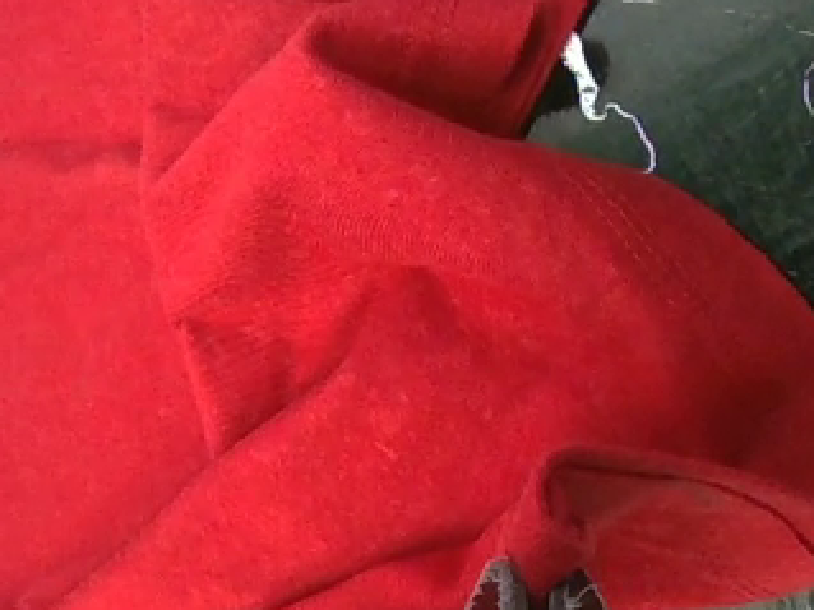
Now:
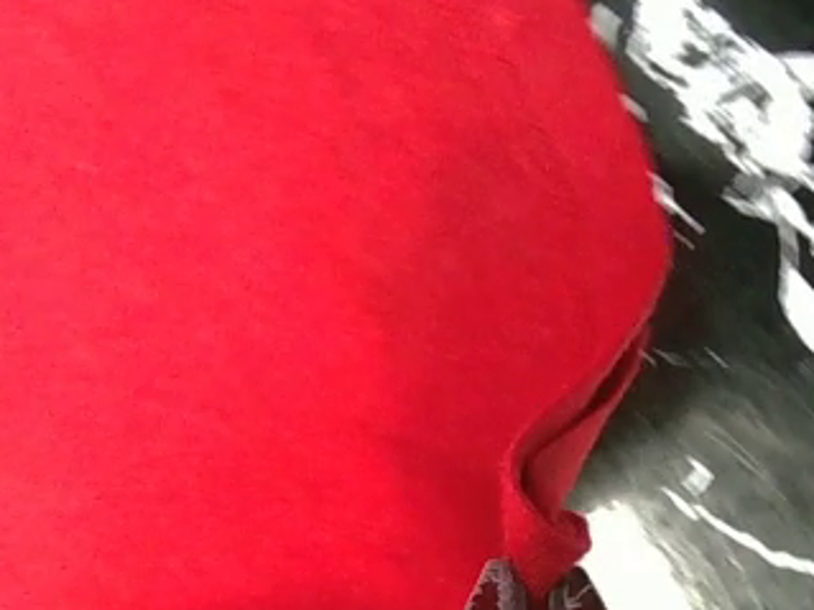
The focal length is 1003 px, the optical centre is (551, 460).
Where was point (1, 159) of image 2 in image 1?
out of view
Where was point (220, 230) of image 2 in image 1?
out of view
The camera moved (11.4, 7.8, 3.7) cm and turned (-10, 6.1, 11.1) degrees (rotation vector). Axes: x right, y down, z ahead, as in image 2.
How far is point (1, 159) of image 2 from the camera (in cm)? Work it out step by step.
Match in image 1: out of view, so can't triangulate
Estimated depth: about 20.5 cm
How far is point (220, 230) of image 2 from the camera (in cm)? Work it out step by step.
Match in image 1: out of view, so can't triangulate
Estimated depth: about 20.2 cm
